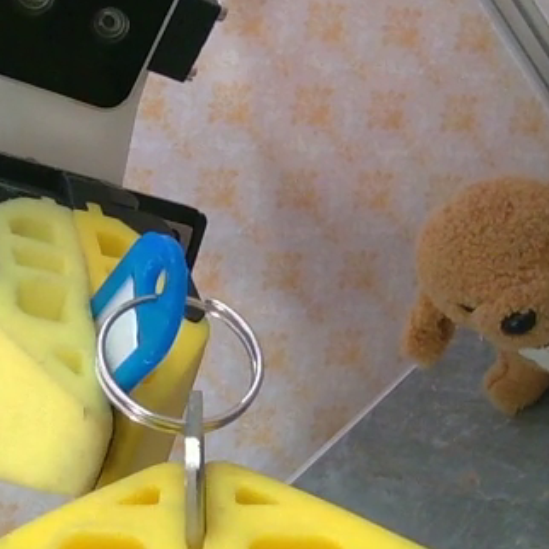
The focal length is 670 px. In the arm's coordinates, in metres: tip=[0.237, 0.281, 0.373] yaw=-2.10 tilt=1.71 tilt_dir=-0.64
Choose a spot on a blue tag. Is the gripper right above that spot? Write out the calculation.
Blue tag: at (142, 336)
Where the gripper would land: below the picture
Gap right in the picture ≈ 0.004 m
Gap up in the picture ≈ 0.015 m
Picture right, in the arm's axes = (cos(yaw), sin(yaw)) = (cos(-2.10), sin(-2.10)) = (-0.505, -0.863)
Picture up, in the arm's axes = (-sin(yaw), cos(yaw)) = (0.863, -0.505)
Move = gap right · picture right + gap up · picture up = 0.004 · (-0.505, -0.863) + 0.015 · (0.863, -0.505) = (0.011, -0.011) m
New position = tip + move = (0.237, 0.281) + (0.011, -0.011) = (0.248, 0.270) m
Length of the move = √(0.011² + (-0.011)²) = 0.016 m
Lined up (within 0.02 m)? 0.016 < 0.02, so yes
